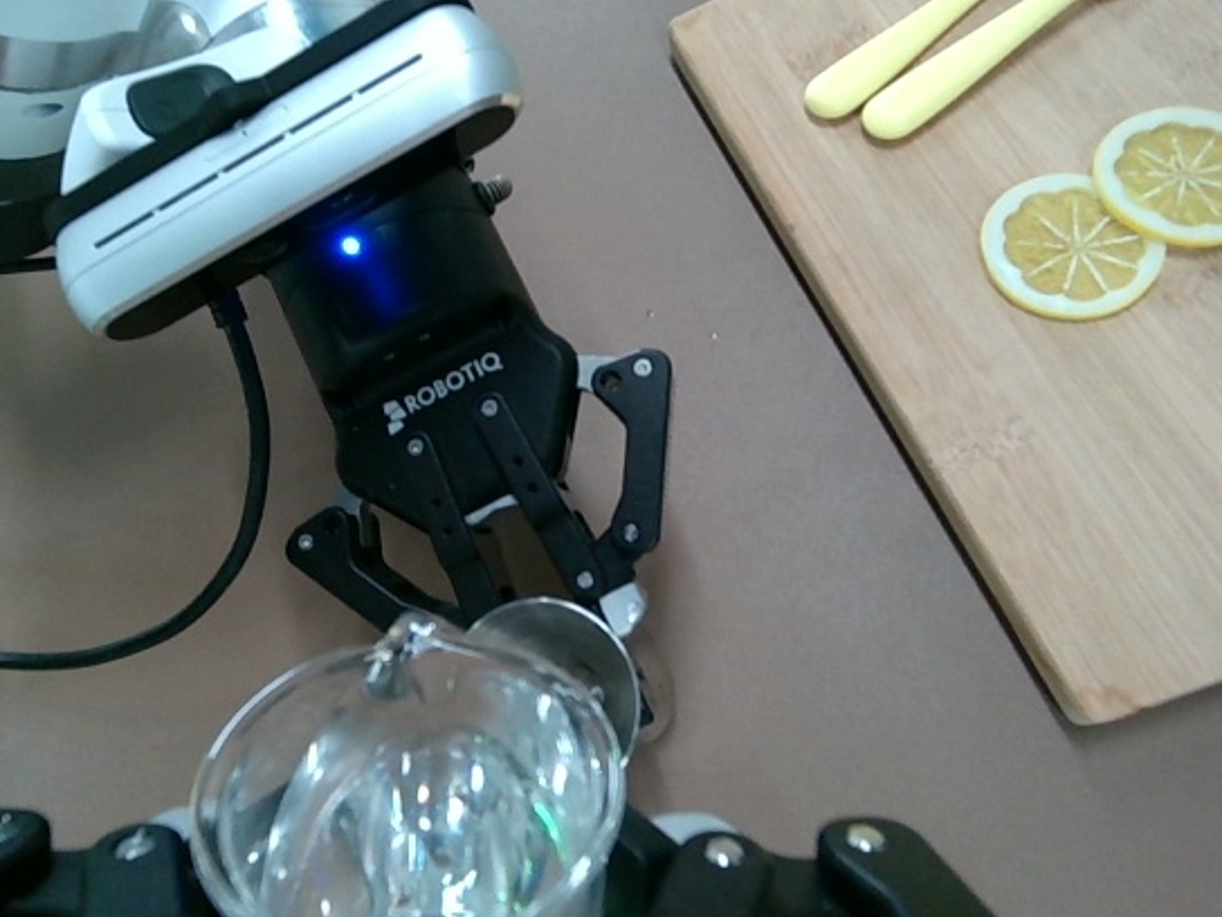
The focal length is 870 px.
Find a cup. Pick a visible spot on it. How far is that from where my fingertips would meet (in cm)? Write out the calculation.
Where the fingertips would meet: at (458, 763), depth ≈ 16.4 cm
Cup: at (407, 807), depth ≈ 12.8 cm
Forward = object depth - fingertip depth = 12.8 - 16.4 = -3.6 cm
Right of the fingertips ≈ -0.5 cm
Down from the fingertips ≈ -0.6 cm
Total distance = √(forward² + right² + down²) = √((-3.6)² + (-0.5)² + (-0.6)²) = 3.7 cm
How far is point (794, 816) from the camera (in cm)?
29.2
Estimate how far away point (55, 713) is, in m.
0.386
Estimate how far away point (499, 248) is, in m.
0.248
